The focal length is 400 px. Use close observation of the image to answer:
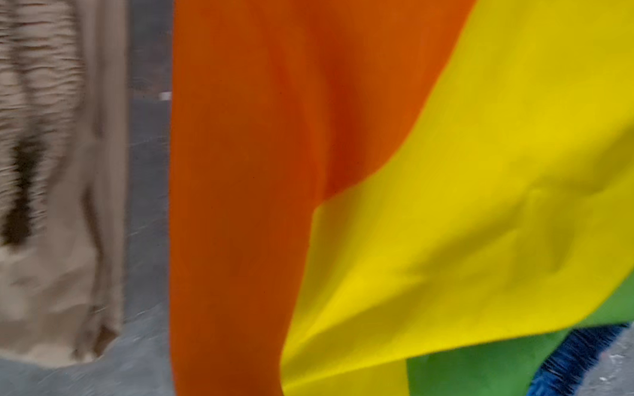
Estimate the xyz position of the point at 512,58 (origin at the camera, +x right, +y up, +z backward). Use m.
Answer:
(0.058, 0.040, -0.134)

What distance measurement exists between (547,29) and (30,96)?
0.593ft

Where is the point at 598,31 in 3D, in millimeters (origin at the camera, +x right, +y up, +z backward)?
(84, 48, -138)

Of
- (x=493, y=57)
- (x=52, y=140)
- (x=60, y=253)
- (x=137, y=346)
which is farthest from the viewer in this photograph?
(x=137, y=346)

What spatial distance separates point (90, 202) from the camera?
0.608ft

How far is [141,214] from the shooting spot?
7.66 inches

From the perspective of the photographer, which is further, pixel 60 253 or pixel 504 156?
pixel 60 253

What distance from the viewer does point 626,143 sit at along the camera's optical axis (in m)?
0.151

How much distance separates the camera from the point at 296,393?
0.467ft

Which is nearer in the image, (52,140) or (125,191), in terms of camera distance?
(52,140)

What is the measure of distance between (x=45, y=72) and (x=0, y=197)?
5.5 cm

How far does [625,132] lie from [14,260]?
0.244 m

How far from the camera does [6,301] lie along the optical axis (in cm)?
18.3

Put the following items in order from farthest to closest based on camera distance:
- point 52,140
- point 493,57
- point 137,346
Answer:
point 137,346
point 52,140
point 493,57

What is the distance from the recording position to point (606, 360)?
25.1cm

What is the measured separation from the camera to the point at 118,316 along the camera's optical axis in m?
0.215

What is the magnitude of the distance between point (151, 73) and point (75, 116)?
38mm

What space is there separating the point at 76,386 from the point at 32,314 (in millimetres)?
64

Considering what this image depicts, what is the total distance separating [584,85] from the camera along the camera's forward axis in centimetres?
14.2

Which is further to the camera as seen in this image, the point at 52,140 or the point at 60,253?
the point at 60,253

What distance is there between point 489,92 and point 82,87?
0.503 feet

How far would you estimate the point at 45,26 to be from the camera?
13.6cm

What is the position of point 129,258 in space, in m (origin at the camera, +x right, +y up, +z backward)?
(-0.101, -0.030, -0.203)
